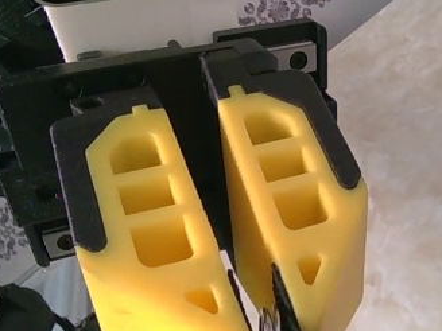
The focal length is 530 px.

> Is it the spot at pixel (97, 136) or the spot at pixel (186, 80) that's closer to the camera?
spot at pixel (97, 136)
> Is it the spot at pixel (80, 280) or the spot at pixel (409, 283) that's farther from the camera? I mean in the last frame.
spot at pixel (80, 280)
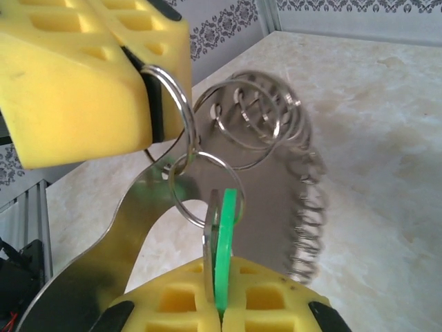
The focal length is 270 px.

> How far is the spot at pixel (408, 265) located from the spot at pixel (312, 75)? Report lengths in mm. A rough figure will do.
384
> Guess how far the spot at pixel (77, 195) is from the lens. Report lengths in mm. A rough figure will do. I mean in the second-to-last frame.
111
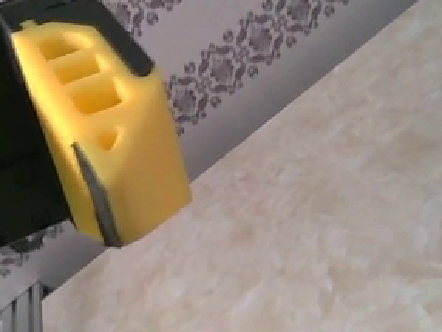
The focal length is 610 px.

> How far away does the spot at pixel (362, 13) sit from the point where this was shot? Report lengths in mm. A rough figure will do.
794
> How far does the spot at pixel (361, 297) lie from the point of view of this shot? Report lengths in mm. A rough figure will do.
465
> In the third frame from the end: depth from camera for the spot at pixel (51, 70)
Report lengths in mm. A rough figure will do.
141
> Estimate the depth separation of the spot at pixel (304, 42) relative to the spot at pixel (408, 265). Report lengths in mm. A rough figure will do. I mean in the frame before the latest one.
378
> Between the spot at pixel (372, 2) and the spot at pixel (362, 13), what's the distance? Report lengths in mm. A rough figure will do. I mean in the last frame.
17
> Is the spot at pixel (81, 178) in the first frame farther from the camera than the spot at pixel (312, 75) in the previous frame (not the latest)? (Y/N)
N.
